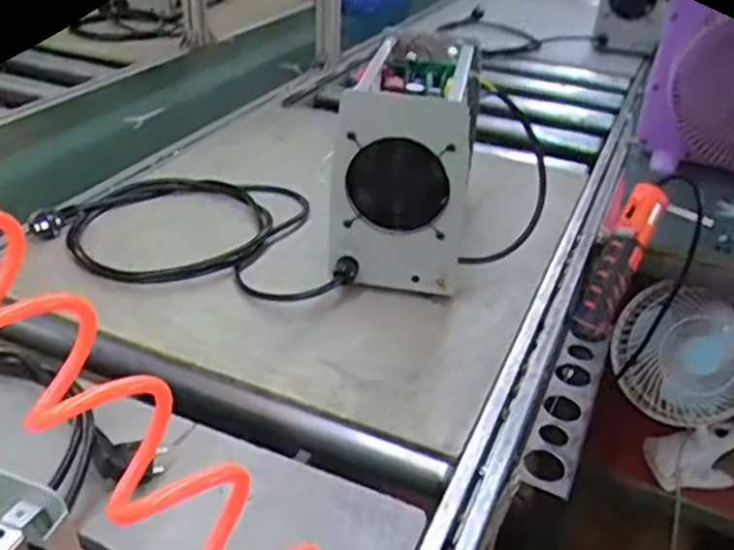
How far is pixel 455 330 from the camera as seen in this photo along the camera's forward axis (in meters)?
0.83

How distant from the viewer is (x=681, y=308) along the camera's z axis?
1.07 meters

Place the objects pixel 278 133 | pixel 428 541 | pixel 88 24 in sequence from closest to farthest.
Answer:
pixel 428 541, pixel 278 133, pixel 88 24

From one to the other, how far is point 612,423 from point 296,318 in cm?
62.2

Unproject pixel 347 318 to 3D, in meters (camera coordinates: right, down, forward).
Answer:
(-0.022, 0.048, 0.818)

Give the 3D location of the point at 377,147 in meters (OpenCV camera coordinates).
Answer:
(0.012, -0.138, 0.791)

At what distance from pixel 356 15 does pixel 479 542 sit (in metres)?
1.81

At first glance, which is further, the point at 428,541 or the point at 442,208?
the point at 442,208

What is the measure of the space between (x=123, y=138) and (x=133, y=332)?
0.56 meters

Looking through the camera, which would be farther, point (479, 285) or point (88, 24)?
point (88, 24)

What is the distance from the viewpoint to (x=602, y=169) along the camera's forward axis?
4.211 feet

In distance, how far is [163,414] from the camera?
37.6 centimetres

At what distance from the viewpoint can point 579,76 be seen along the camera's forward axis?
1.76 metres

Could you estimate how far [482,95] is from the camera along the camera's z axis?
98.8 cm

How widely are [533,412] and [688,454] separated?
546mm

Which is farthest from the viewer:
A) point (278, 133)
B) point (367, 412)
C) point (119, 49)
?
point (119, 49)

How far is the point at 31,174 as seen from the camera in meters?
1.09

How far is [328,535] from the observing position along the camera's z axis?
0.59 meters

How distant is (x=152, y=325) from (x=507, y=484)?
40.9 centimetres

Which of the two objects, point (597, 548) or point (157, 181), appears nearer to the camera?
point (157, 181)

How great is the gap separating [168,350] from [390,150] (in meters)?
0.32

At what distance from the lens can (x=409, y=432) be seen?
68.8cm

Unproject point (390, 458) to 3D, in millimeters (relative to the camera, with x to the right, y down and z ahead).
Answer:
(22, 174, 693)
